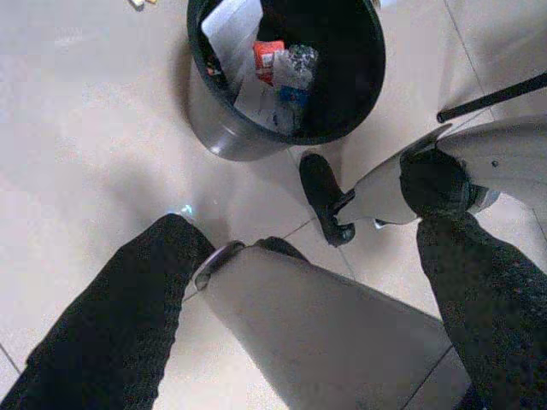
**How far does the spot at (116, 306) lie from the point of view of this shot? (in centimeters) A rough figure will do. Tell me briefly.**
In camera coordinates, the spot at (116, 306) has a depth of 7 cm.

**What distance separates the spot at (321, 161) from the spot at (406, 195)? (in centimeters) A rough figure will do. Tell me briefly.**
The estimated distance from the spot at (406, 195) to the spot at (321, 161) is 31 cm.

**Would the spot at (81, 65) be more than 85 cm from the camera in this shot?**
no

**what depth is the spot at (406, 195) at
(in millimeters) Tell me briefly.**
Along the camera's viewing axis, the spot at (406, 195) is 394 mm out.

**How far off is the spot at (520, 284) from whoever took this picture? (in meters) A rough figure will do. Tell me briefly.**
The spot at (520, 284) lies at roughly 0.06 m from the camera.

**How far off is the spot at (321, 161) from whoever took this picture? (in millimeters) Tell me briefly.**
Along the camera's viewing axis, the spot at (321, 161) is 688 mm out.

